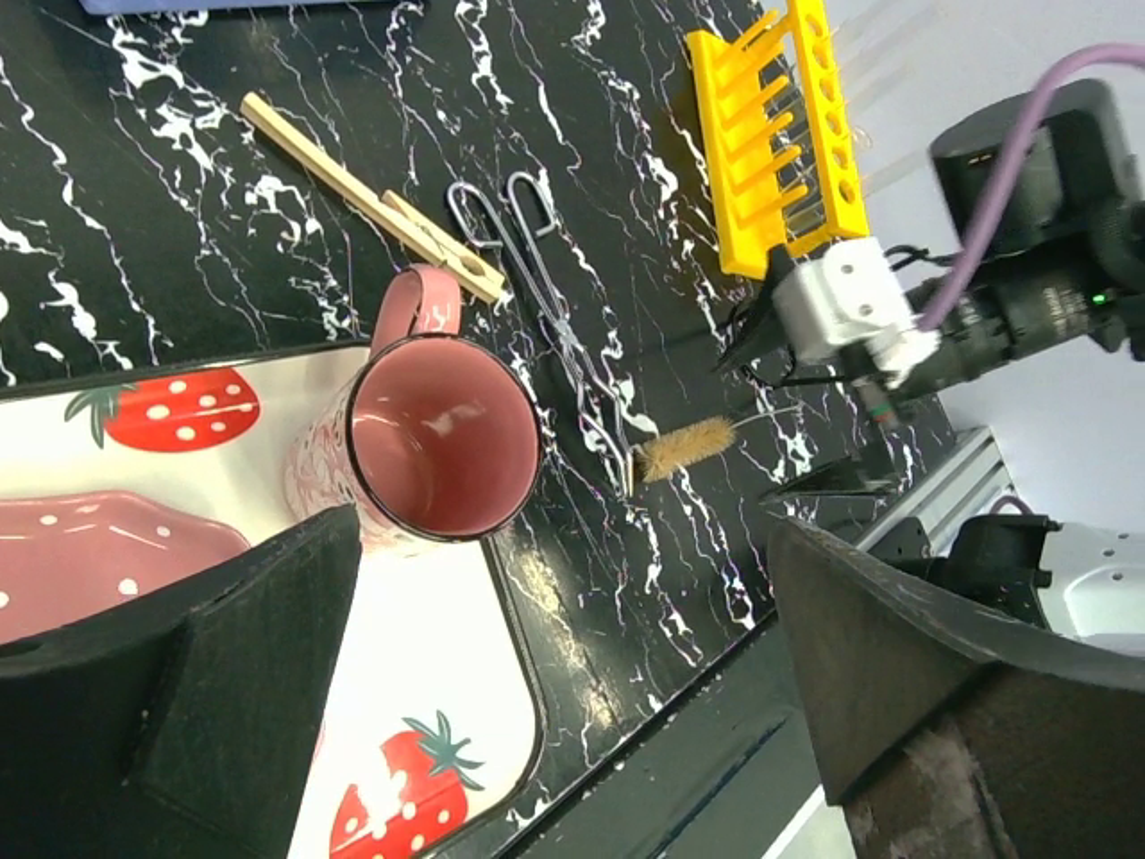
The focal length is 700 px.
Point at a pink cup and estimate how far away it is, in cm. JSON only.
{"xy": [426, 442], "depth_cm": 37.7}
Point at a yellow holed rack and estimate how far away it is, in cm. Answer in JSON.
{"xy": [745, 161], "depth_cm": 61.1}
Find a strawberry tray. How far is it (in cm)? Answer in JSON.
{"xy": [432, 732], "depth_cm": 36.7}
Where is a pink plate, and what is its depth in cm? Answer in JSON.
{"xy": [84, 553], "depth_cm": 29.4}
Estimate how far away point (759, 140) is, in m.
0.600
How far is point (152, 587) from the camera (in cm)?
30.5
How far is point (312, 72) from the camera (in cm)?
42.0
